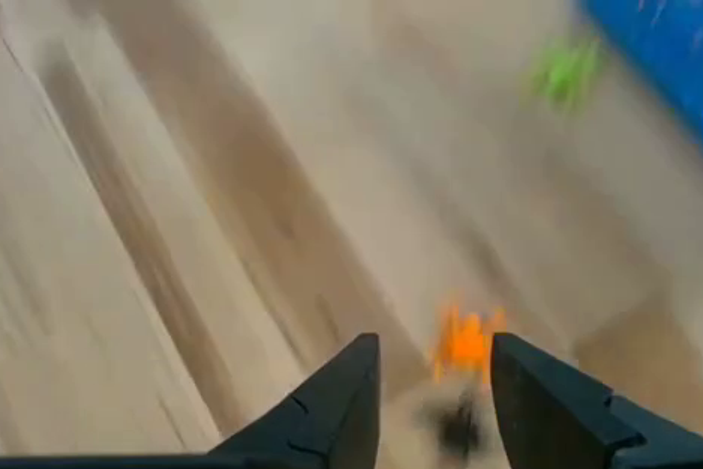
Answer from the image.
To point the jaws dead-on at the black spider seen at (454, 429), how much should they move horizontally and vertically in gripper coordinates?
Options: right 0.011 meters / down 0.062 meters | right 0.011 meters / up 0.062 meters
right 0.011 meters / down 0.062 meters
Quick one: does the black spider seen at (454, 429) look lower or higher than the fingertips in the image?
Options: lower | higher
lower
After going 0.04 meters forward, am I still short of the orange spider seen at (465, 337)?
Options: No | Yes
Yes
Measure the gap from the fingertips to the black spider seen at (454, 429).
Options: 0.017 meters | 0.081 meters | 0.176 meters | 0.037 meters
0.081 meters
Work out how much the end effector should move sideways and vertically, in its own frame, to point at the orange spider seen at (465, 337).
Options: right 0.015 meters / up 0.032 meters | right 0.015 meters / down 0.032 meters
right 0.015 meters / down 0.032 meters
